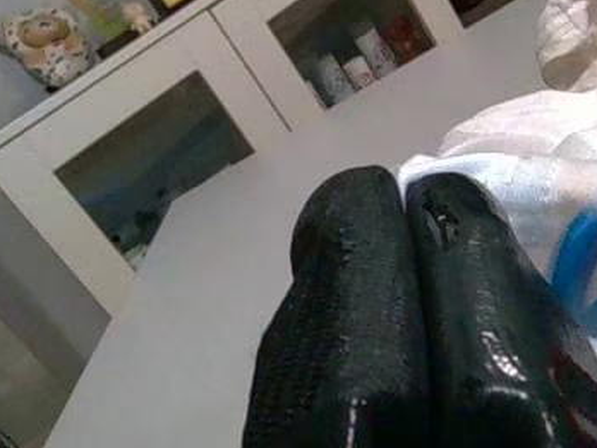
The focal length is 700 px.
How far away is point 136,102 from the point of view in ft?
3.214

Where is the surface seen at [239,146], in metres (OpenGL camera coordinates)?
(-0.089, 0.117, -1.051)

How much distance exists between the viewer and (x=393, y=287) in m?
0.068

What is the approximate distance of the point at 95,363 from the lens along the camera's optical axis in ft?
1.864

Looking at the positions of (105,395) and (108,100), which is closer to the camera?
(105,395)

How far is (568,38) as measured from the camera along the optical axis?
36.3 centimetres

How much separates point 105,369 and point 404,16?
0.853m

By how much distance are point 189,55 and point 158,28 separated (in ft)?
0.189

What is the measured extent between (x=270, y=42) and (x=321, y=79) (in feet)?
0.512

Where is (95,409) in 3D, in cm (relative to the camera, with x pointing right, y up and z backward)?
(-13.7, -12.5, -49.1)

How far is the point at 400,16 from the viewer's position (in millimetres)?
1177

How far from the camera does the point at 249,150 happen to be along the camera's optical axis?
1056 millimetres

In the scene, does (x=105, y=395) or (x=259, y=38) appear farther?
(x=259, y=38)

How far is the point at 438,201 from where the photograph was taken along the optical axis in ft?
0.275

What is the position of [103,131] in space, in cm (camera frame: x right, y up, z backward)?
(-26.8, 12.9, -96.8)

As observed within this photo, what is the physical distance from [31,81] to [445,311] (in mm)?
1344

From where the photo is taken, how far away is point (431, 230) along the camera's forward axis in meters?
0.079

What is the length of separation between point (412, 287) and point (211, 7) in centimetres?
100.3

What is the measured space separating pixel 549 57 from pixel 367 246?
33.6 centimetres

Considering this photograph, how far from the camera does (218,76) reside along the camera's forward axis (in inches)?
40.10
